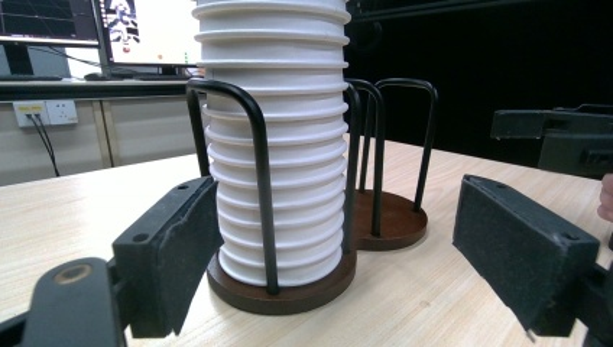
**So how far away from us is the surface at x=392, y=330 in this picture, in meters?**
Around 0.17m.

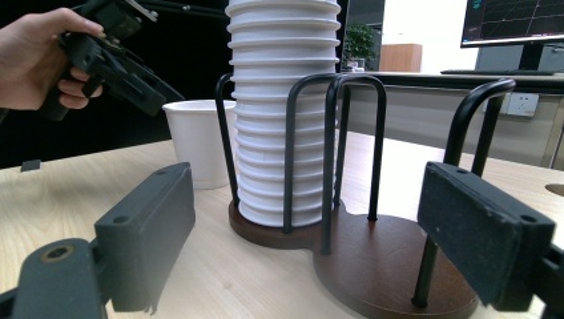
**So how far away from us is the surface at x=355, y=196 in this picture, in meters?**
Around 0.32m.

